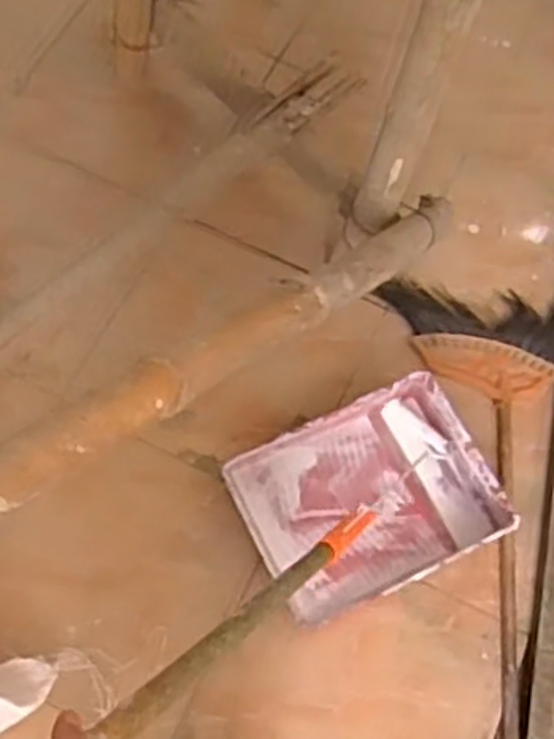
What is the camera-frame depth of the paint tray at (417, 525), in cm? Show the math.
Edges: (257, 550), (474, 444)
True size across the view ~ 36.9 cm
Apparent size = sqrt((474 - 257)**2 + (550 - 444)**2) = 242 px
Focal length ~ 910 px
Distance from the camera = focal length * true size / apparent size = 910 * 36.9 / 242 = 138.8 cm
